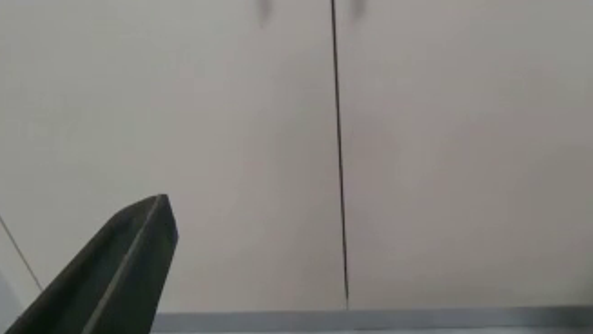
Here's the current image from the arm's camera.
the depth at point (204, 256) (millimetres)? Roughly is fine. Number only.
760
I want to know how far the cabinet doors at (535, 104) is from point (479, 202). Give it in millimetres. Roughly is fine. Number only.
139
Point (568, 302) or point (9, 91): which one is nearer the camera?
point (9, 91)
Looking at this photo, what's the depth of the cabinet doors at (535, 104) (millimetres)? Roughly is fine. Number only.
591
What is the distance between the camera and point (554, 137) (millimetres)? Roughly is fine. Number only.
613
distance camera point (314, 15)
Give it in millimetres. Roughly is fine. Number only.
558
